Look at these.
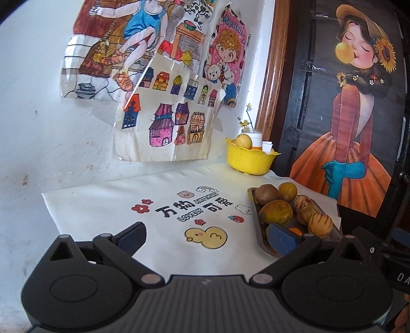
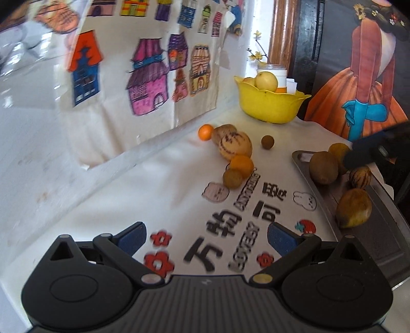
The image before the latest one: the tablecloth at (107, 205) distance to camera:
29.7 centimeters.
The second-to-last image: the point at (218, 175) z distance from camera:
59.9 centimeters.
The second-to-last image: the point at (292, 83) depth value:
84.1 centimeters.
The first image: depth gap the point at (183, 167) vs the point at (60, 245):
51.6 centimeters.
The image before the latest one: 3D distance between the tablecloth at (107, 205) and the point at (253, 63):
79.4 centimeters.
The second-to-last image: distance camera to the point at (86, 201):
28.6 centimeters.
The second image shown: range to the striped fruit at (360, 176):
26.0 centimeters.
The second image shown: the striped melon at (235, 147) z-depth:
28.3 centimeters.
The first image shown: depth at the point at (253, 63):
71.8 centimeters.
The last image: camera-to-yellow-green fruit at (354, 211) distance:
18.1 centimeters.
